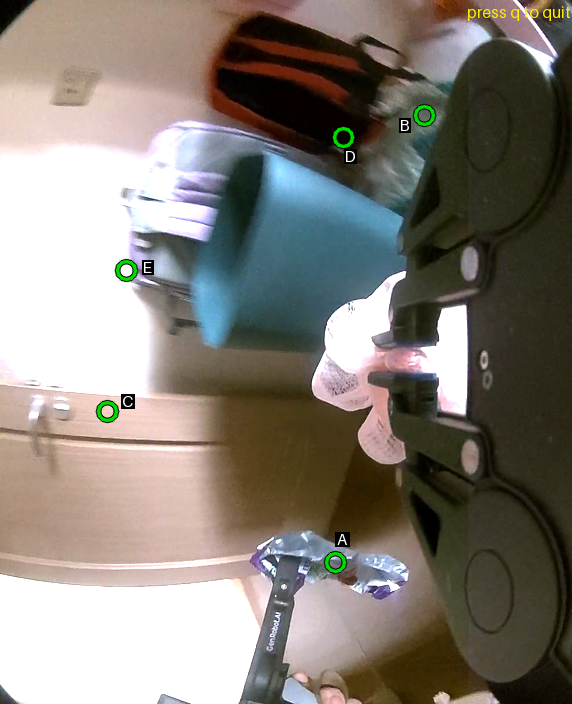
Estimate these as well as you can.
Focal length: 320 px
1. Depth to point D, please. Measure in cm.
54.8 cm
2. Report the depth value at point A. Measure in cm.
28.7 cm
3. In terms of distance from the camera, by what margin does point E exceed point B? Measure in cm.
22.0 cm
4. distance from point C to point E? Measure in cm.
34.0 cm
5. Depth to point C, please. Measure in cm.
69.7 cm
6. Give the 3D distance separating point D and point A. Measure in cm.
70.8 cm
